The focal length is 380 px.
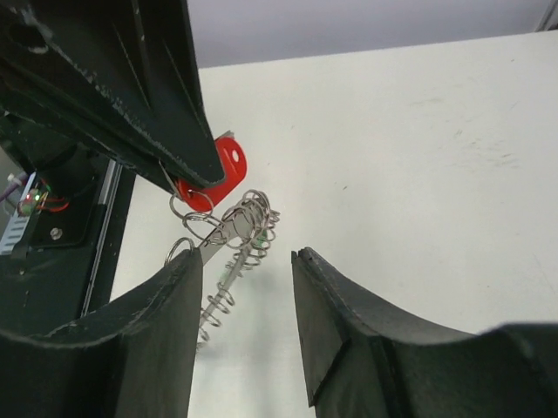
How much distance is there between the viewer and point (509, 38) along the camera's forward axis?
638 mm

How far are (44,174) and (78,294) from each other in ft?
0.511

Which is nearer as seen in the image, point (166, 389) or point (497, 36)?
point (166, 389)

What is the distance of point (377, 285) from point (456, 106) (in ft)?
1.012

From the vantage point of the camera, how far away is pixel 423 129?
20.56 inches

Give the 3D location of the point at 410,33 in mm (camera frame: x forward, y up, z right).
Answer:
(679, 308, 229)

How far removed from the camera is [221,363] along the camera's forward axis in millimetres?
350

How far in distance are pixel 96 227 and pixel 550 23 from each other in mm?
793

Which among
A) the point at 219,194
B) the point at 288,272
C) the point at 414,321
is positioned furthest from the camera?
the point at 288,272

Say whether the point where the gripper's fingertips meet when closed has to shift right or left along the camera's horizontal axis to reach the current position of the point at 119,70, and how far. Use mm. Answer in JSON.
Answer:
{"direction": "left", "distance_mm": 41}

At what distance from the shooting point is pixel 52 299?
0.395m

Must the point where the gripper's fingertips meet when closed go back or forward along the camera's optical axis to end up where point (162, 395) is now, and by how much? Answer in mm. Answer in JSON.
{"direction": "back", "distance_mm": 66}

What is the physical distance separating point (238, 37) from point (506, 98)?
1.427ft

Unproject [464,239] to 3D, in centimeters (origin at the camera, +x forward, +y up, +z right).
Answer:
(41.8, -3.2, 19.8)

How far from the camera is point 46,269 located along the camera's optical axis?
41.7cm

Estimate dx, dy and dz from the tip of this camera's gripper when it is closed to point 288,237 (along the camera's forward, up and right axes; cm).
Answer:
(28.1, -1.3, 2.2)

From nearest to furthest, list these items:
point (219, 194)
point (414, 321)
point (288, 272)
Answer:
point (414, 321) → point (219, 194) → point (288, 272)

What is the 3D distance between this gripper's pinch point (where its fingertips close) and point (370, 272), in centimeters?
27.7

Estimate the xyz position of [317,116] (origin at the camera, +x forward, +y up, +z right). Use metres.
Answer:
(0.551, 0.134, 0.055)

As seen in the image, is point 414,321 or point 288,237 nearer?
point 414,321

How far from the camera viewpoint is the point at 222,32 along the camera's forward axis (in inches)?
26.03

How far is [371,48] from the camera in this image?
2.279 ft

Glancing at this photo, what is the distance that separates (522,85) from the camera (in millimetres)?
566

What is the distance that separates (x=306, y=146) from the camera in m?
0.514

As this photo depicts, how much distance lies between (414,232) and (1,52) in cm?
40.5

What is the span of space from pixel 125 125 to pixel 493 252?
402 millimetres

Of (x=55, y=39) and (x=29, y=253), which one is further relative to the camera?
(x=29, y=253)
